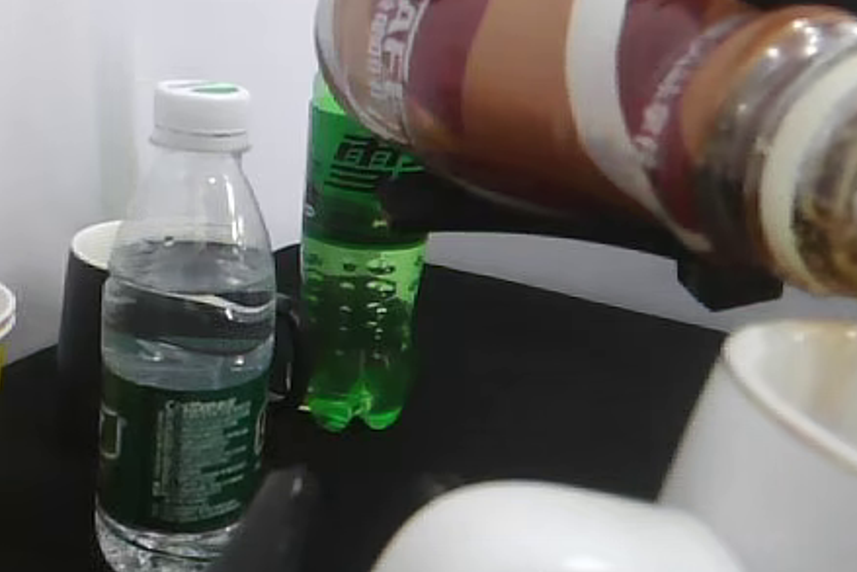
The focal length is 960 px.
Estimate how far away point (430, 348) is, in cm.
58.1
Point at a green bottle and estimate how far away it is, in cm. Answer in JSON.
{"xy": [360, 287], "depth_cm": 46.6}
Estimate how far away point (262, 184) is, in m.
0.701
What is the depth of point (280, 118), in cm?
70.6
